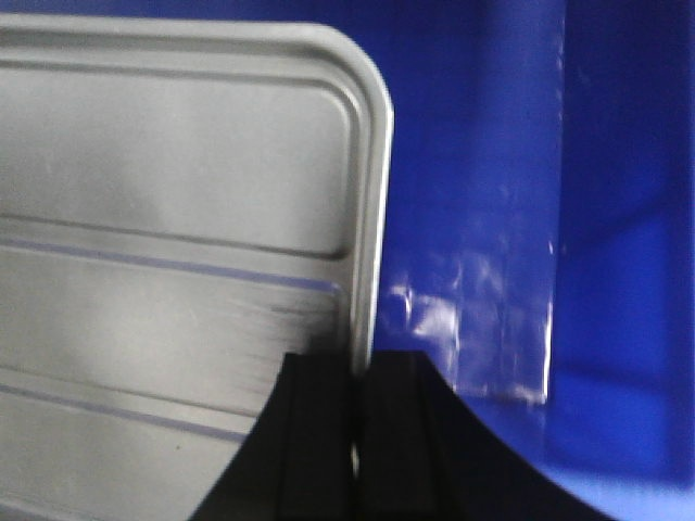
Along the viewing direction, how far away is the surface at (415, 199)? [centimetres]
approx. 34.7 cm
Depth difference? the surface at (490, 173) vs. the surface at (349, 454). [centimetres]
approx. 26.1 cm
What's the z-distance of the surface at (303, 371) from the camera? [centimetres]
approx. 10.8 cm
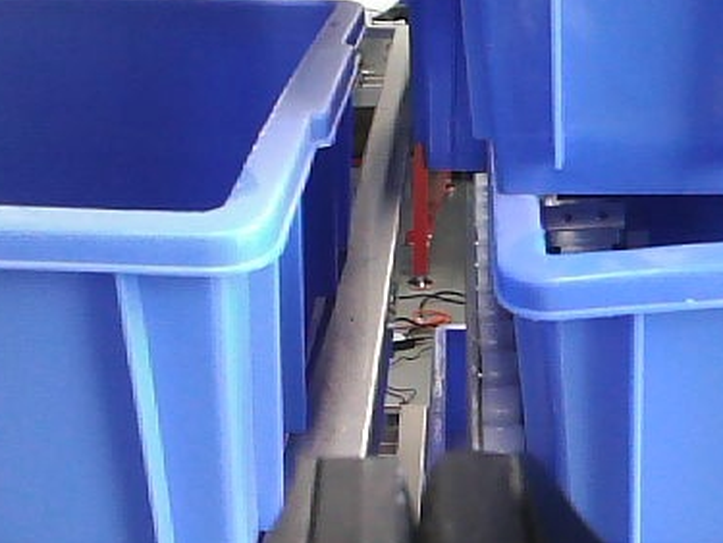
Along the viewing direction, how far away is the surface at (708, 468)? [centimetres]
approx. 33.3 cm
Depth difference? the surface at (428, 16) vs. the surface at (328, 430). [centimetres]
approx. 30.2 cm
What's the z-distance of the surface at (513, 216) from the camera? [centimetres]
approx. 34.5 cm
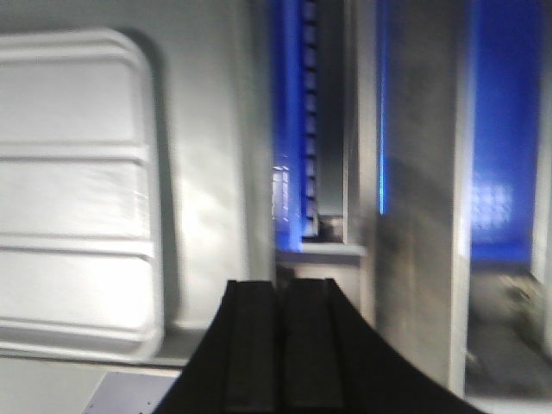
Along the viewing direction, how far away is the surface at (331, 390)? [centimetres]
approx. 7.3 cm
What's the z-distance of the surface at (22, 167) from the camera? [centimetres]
approx. 21.8 cm
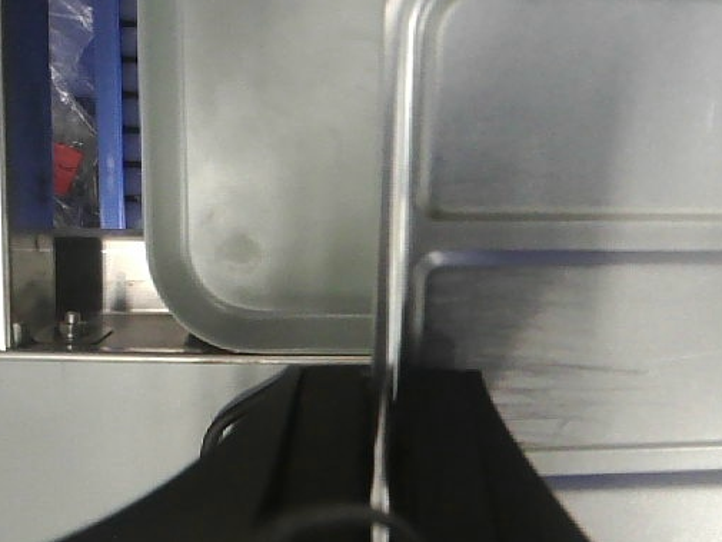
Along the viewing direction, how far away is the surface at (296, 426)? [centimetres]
approx. 9.6 cm
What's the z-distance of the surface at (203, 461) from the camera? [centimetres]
approx. 8.5 cm
